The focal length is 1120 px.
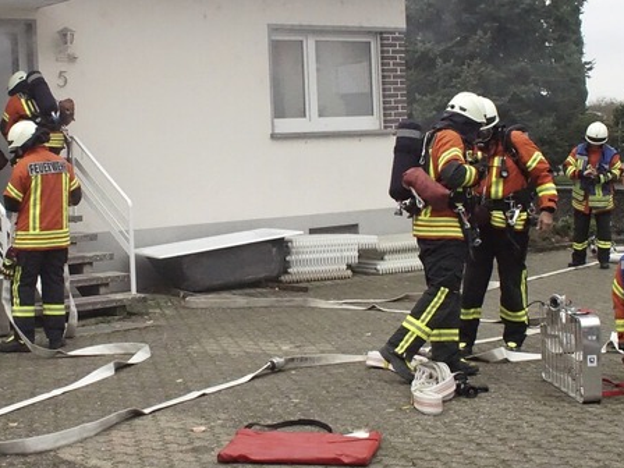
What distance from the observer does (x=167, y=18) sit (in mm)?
12186

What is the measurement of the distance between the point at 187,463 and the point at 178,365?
257cm

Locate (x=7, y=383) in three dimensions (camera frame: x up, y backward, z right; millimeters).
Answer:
(-1022, -7571, -2075)

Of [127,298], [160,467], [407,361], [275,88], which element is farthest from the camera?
[275,88]

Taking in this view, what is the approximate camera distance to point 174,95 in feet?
40.2

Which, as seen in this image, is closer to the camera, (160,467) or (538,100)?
(160,467)

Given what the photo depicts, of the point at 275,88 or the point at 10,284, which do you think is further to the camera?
the point at 275,88

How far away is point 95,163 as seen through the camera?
36.0 ft

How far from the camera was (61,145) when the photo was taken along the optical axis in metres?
10.8

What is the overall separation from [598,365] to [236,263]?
18.6ft

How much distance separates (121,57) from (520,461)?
7673 millimetres

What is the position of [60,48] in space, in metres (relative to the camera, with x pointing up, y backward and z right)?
(1.92, -11.40, -2.60)

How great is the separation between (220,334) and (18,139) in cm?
231

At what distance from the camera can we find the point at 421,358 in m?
7.16

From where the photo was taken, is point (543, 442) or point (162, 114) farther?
point (162, 114)

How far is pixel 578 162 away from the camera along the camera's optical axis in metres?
13.9

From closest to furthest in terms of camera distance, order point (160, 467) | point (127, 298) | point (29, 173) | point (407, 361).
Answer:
1. point (160, 467)
2. point (407, 361)
3. point (29, 173)
4. point (127, 298)

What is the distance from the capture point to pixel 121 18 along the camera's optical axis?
1184 cm

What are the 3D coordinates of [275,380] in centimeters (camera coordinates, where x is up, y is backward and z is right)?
(-97, -739, -24)

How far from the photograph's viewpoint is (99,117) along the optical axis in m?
11.7

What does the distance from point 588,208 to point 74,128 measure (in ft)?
20.7

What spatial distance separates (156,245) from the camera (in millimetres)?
11989

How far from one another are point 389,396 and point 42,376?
2.53 m
